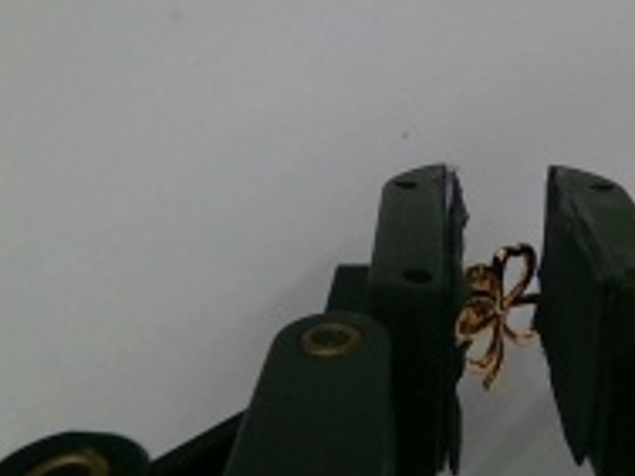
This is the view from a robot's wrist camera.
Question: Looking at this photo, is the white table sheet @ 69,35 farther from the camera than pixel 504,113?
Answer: yes

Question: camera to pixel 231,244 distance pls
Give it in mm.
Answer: about 147 mm

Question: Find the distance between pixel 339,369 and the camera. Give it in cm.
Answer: about 7 cm

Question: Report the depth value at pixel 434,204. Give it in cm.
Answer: about 10 cm

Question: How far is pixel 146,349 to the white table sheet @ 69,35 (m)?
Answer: about 0.08 m

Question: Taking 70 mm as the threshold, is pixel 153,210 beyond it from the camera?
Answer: yes

